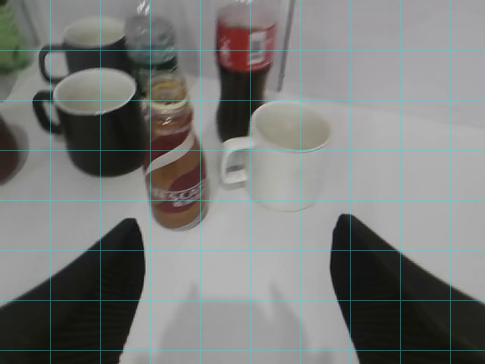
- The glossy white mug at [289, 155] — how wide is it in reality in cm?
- 9.4 cm
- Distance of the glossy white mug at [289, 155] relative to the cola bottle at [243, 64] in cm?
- 10.4 cm
